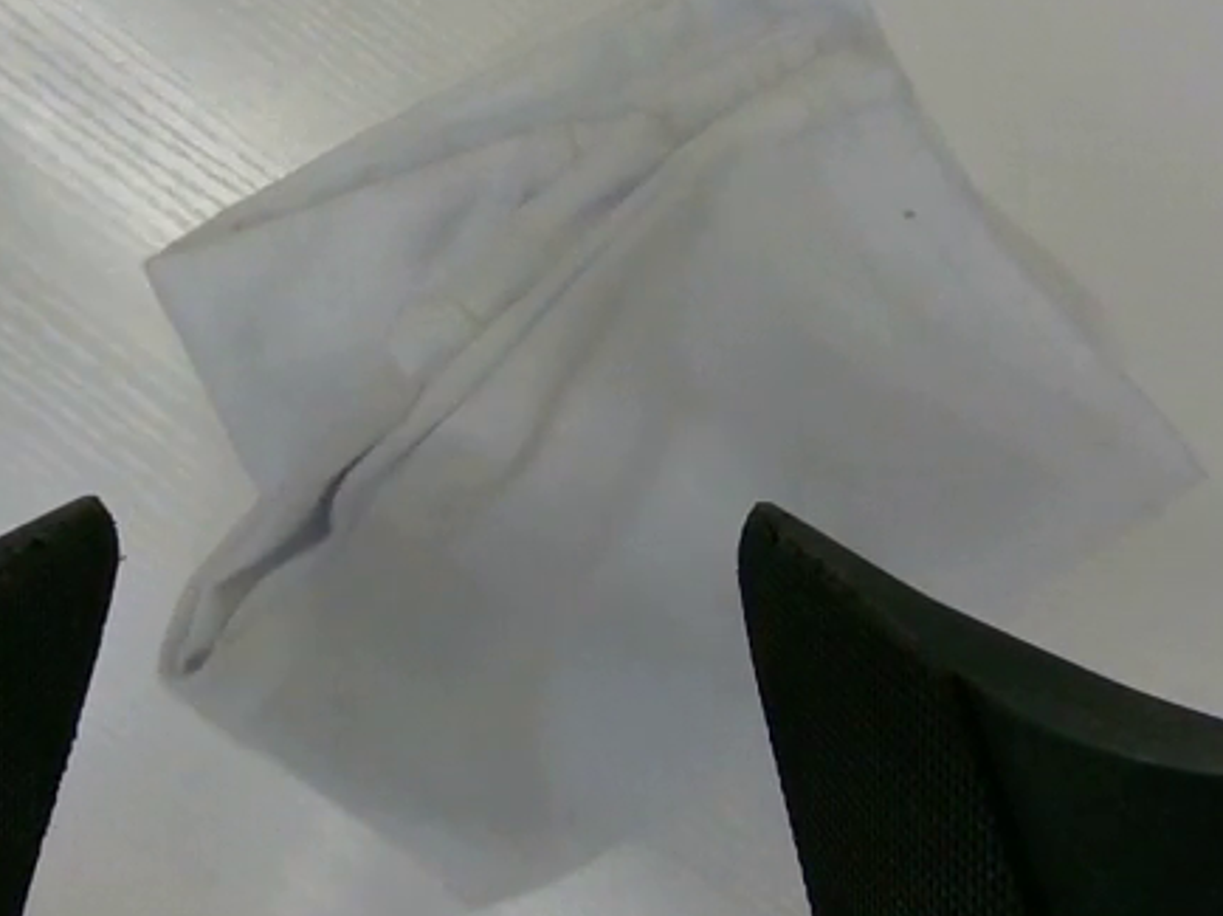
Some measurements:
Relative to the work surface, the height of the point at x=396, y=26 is zero centimetres.
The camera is twenty-seven centimetres above the work surface.
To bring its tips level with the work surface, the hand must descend twelve centimetres.
